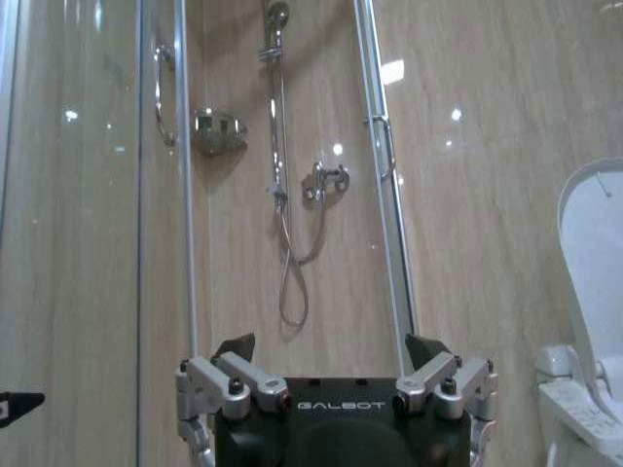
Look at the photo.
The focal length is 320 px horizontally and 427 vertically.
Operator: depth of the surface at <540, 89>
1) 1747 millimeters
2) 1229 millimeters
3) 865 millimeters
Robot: 2
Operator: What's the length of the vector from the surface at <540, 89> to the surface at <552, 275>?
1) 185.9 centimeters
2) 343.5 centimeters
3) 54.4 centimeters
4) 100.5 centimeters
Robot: 3
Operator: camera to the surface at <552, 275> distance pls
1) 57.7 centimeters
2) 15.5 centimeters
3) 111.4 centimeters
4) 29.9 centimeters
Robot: 3
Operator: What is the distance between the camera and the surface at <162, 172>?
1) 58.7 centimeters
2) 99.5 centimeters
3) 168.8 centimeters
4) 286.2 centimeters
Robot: 1
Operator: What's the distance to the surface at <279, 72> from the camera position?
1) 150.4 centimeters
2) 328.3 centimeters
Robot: 1
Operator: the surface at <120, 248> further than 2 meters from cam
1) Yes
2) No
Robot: 2
